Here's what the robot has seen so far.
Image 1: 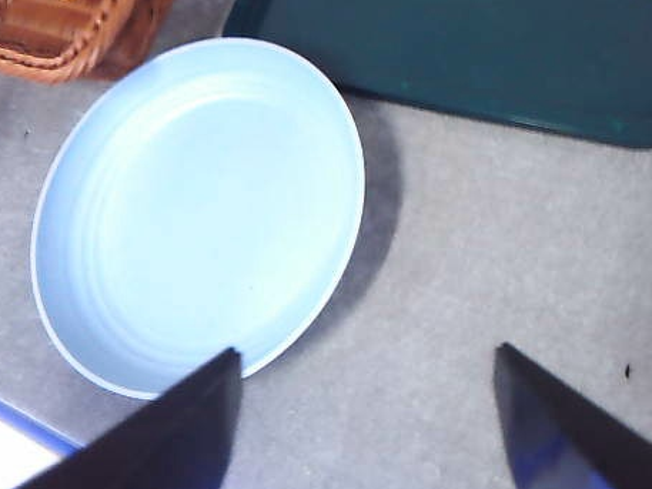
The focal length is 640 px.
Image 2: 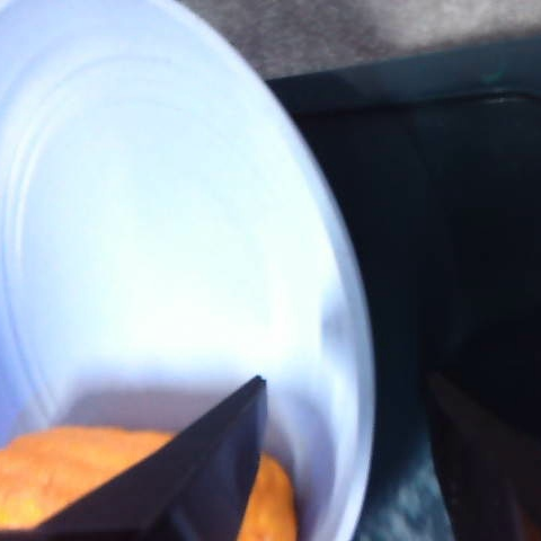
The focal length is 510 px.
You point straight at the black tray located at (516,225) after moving 3.6 cm to the right and 4.2 cm up.
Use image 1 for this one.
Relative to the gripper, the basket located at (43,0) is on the left.
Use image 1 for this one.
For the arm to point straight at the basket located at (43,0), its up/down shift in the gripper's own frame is 4.6 cm up.
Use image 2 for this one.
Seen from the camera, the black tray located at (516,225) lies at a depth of 10.8 cm.
